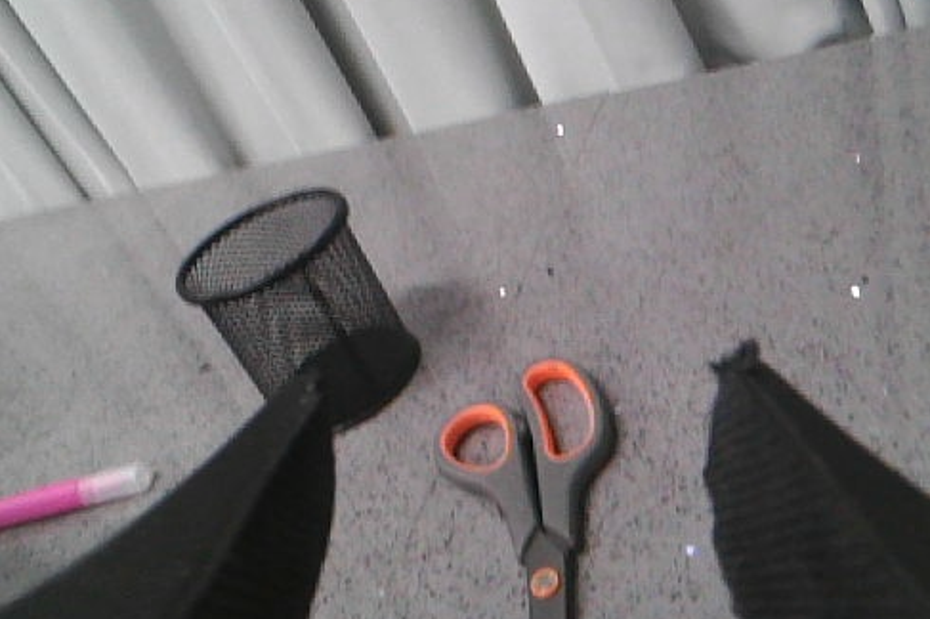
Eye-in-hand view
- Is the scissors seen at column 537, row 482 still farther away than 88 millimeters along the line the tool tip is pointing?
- Yep.
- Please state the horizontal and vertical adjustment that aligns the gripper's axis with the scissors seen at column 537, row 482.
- Right by 8 millimeters / down by 175 millimeters.
